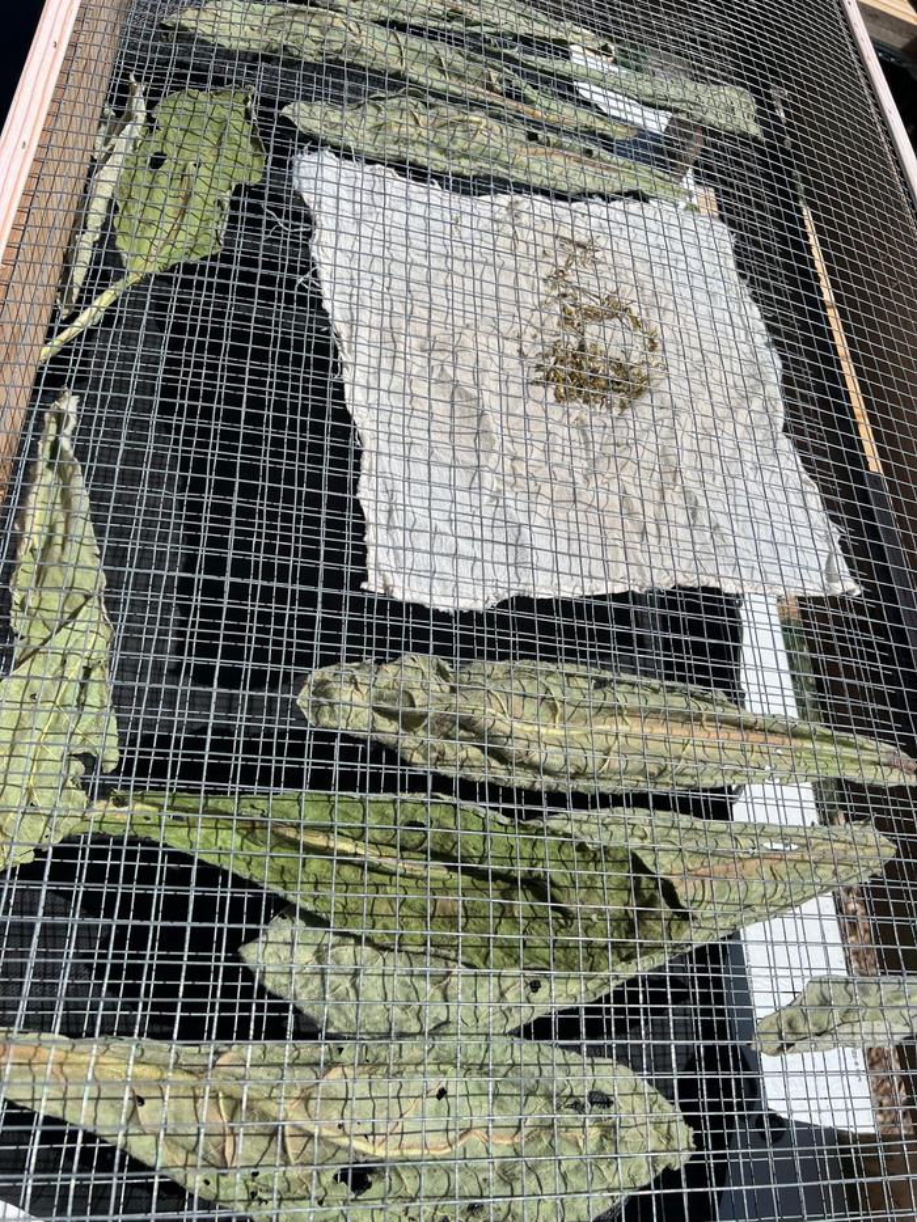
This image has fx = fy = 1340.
| Distance (the leaf stem at pixel (91, 314), the drying leaf on screen at pixel (510, 871)) (mm) | 330 |
| the drying leaf on screen at pixel (510, 871) maximum length (mm) | 335 |
